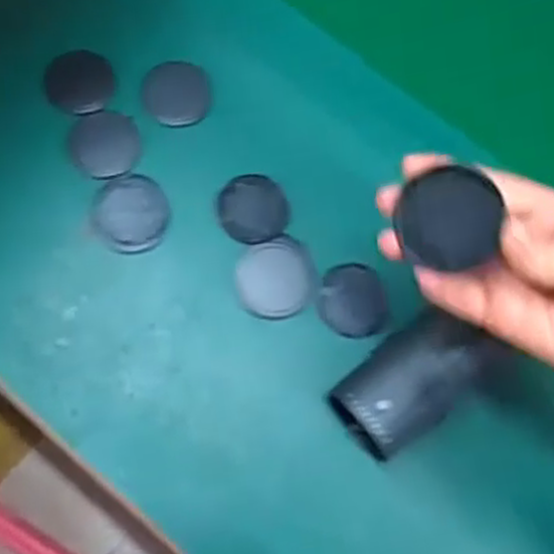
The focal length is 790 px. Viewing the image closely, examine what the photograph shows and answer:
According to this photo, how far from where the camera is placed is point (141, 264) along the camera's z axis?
1.792 ft

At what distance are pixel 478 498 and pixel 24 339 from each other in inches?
12.22

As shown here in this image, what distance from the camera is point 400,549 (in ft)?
1.690

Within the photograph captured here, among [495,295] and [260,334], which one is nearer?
[495,295]

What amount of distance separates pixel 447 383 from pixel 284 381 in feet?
0.352

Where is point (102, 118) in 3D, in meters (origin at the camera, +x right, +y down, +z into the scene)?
(-0.126, -0.114, 0.559)

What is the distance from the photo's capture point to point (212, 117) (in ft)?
1.902

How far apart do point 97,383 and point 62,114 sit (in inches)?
8.02

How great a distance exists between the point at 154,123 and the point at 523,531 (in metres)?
0.372

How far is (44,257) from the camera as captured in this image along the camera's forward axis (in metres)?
0.549

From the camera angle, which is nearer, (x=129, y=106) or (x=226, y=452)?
(x=226, y=452)

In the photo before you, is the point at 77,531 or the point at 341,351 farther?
the point at 77,531

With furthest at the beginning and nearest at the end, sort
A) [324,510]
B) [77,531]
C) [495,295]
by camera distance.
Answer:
[77,531]
[324,510]
[495,295]

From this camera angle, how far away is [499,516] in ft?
1.716

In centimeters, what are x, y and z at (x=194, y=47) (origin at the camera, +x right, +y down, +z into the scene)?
(-6.3, -17.6, 59.4)

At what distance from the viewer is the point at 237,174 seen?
1.862 ft

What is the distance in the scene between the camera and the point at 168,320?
1.744 ft

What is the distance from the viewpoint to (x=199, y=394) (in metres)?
0.521

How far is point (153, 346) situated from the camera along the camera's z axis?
527 mm

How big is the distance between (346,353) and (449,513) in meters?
0.118

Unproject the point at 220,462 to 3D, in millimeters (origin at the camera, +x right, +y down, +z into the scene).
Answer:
(-37, 118, 520)

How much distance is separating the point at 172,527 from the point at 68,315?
152mm

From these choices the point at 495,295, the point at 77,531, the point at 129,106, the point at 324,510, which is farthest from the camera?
the point at 77,531
